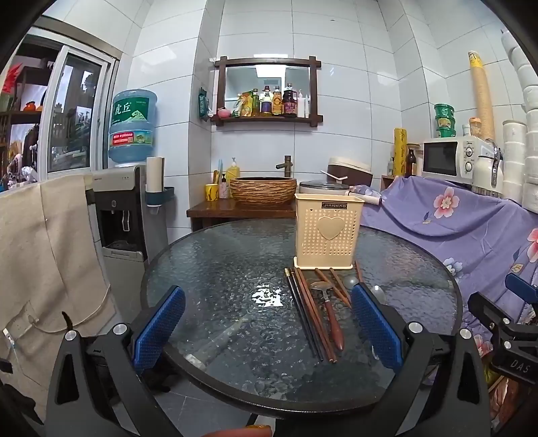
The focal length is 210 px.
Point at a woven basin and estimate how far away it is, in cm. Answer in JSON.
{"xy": [247, 190], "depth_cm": 104.8}
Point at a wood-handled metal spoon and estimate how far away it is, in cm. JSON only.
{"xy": [322, 285], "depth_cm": 35.1}
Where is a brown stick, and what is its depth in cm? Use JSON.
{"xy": [303, 284], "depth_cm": 37.2}
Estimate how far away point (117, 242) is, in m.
0.891
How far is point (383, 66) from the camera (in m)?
1.124
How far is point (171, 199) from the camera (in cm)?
98.7
